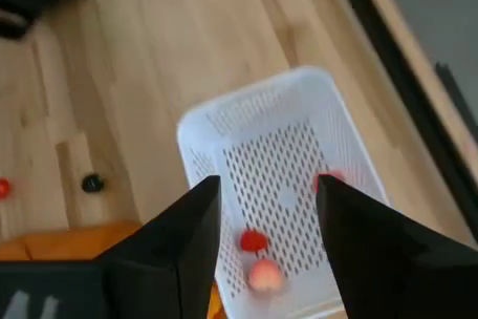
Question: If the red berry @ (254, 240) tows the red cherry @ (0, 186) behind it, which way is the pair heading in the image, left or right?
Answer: right

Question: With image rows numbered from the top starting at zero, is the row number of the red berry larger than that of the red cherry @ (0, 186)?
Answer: yes

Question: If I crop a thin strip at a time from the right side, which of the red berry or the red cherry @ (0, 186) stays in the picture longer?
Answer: the red cherry

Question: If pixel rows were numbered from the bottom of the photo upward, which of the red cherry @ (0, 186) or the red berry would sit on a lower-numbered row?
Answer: the red berry

